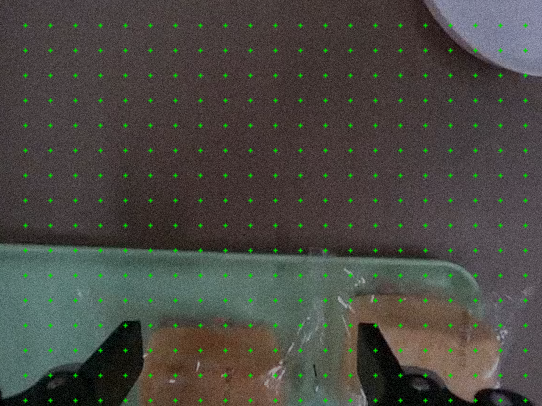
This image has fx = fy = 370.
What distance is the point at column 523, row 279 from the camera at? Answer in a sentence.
It's about 24.7 cm away.
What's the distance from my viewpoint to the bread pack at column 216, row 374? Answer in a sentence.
That's 17.4 cm.
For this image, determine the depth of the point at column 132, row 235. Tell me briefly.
Around 20.8 cm.
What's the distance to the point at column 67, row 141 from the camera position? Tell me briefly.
19.8 cm.
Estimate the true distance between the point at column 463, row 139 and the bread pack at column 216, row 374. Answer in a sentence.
The distance is about 19.9 cm.
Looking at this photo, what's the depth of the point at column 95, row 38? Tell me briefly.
Depth: 19.4 cm.
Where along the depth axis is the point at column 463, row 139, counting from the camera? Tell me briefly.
22.9 cm or so.
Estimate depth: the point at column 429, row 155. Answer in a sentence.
It's roughly 22.7 cm from the lens.
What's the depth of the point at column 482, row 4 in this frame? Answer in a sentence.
The point at column 482, row 4 sits about 21.9 cm away.
